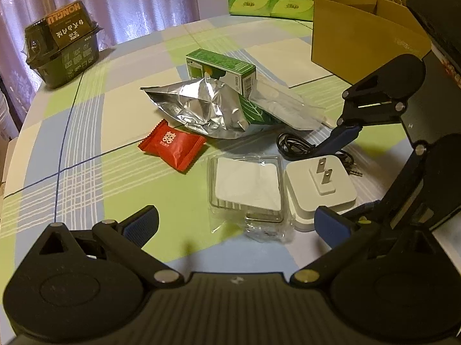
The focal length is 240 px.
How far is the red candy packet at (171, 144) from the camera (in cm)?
26.9
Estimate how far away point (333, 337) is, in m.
0.04
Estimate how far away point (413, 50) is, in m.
0.22
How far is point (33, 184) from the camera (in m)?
0.24
